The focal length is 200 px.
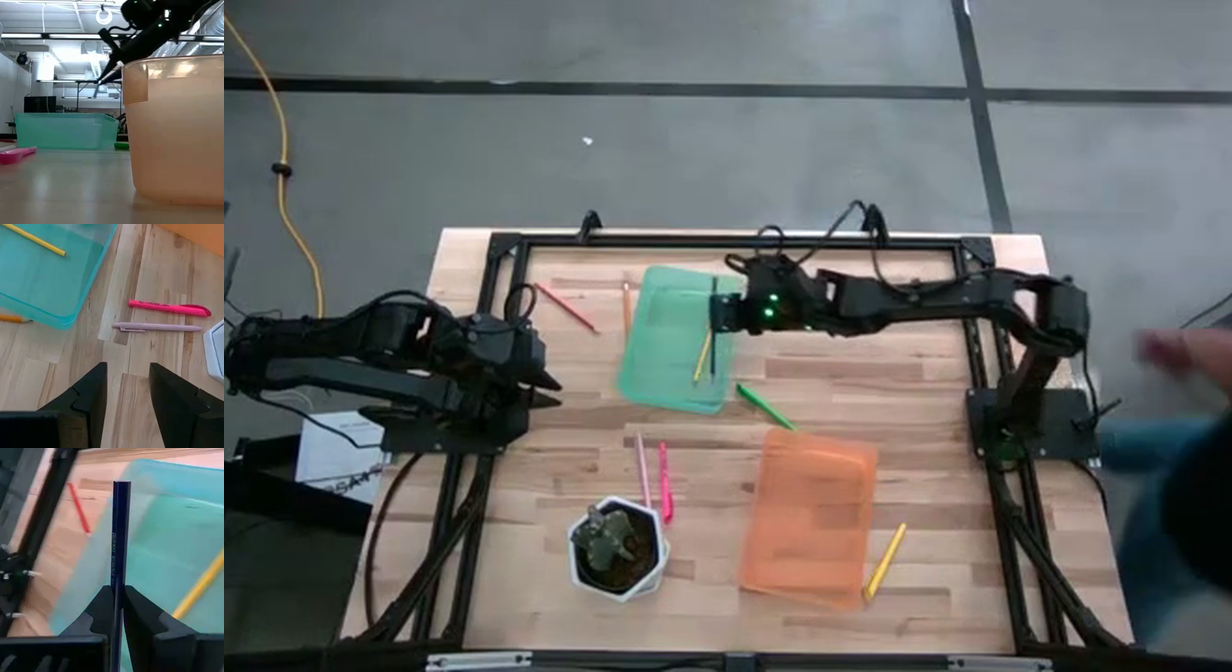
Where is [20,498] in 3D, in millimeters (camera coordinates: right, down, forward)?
(-1285, -865, 2743)

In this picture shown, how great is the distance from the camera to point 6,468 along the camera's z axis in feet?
9.806

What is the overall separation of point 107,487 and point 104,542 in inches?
5.25

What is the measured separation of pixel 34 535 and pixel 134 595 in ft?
1.505

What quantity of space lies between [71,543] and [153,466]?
22.3 cm

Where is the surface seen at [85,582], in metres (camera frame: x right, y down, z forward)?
(-0.041, 0.035, 0.310)

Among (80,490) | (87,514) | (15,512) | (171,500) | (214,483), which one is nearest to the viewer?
(214,483)

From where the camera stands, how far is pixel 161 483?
302mm

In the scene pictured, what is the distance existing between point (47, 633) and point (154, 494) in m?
0.319

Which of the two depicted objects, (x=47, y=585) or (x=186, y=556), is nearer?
(x=186, y=556)

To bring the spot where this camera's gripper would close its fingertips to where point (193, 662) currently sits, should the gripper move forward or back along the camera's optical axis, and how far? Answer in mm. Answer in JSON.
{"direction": "back", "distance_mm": 69}

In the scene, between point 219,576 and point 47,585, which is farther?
point 47,585

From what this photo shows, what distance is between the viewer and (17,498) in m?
2.807

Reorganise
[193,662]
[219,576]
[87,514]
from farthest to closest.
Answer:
[87,514] > [219,576] > [193,662]

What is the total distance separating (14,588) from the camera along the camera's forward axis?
1.527ft

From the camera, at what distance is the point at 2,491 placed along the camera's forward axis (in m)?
2.951

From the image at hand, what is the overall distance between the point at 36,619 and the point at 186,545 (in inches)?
13.19

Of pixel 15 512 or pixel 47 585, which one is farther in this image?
pixel 15 512

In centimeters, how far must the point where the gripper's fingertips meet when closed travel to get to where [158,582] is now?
17.1

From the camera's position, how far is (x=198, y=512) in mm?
261

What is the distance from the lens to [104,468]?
0.400 metres

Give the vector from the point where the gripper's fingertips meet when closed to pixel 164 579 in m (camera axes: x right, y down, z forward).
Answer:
(0.063, 0.006, 0.158)

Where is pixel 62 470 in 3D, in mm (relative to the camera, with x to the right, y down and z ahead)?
(-119, -214, 476)

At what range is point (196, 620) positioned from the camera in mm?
230

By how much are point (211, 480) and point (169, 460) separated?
0.093m

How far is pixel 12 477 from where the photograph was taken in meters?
3.103

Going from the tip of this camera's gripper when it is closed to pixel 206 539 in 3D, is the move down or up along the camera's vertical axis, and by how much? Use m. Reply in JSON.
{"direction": "up", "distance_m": 0.043}
